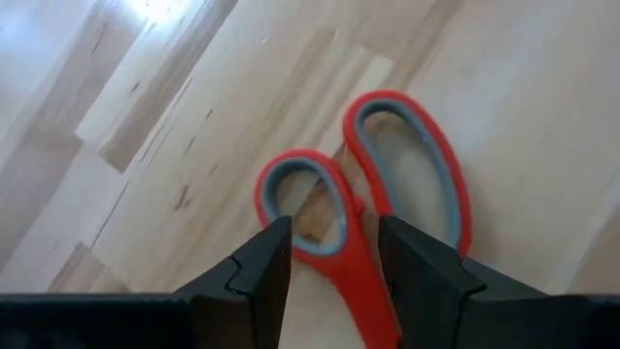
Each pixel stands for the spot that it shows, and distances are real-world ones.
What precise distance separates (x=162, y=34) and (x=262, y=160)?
0.317ft

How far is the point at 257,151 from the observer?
148 millimetres

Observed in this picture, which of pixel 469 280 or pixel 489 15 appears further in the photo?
pixel 489 15

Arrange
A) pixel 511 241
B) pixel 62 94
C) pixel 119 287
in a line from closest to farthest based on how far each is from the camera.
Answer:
1. pixel 511 241
2. pixel 119 287
3. pixel 62 94

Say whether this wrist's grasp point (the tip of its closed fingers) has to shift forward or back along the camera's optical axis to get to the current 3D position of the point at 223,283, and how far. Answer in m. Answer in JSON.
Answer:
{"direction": "back", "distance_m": 0.049}

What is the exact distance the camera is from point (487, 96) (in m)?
0.128

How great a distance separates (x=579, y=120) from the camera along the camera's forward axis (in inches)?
4.68

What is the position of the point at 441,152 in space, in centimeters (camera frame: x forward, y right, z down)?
(11.8, 4.9, -0.9)

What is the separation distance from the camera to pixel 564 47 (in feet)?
0.407

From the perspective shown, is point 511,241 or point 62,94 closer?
point 511,241

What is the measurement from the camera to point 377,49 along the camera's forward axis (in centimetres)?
14.2

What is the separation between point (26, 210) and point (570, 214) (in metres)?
0.263

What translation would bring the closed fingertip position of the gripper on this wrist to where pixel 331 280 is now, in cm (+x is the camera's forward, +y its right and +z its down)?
(1.2, -0.2, 2.1)

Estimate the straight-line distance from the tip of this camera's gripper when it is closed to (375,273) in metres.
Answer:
0.024

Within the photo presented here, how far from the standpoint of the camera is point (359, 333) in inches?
4.58

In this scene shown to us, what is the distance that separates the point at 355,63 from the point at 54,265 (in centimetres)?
18.6

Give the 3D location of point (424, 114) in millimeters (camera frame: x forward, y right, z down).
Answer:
(124, 45, -25)

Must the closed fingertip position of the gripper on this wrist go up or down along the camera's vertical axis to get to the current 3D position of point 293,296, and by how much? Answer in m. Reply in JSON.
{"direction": "down", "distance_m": 0.032}

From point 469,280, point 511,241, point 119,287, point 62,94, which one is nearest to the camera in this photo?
point 469,280

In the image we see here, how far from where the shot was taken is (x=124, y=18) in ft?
0.593

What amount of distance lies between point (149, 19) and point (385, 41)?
13.3 cm

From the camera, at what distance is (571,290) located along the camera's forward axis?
111 millimetres

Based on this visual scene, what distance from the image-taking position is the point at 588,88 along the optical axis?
0.120 meters

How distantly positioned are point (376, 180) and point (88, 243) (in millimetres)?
150

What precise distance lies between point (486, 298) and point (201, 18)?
18.0 cm

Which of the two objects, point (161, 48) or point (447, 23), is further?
point (161, 48)

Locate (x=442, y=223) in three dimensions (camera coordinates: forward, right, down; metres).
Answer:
(0.124, 0.051, 0.018)
